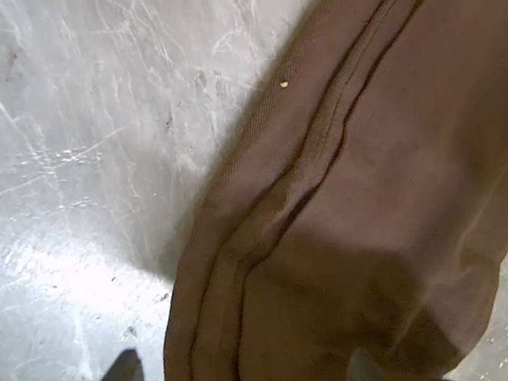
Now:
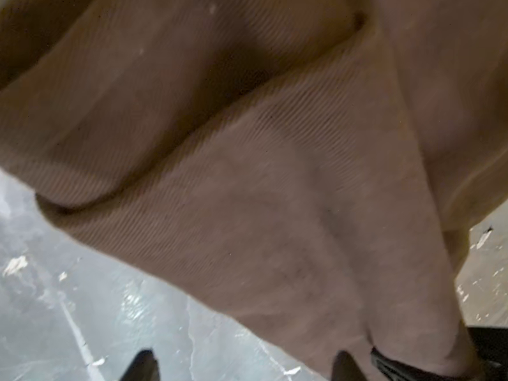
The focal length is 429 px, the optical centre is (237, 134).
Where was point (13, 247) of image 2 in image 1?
out of view
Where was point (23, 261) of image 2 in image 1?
out of view
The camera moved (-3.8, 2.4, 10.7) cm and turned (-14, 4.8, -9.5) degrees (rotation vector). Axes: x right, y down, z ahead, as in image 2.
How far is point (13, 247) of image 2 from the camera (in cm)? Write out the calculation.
Match in image 1: out of view, so can't triangulate
Estimated depth ≈ 15.3 cm
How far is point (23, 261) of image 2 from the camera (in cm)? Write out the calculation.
Match in image 1: out of view, so can't triangulate
Estimated depth ≈ 15.8 cm
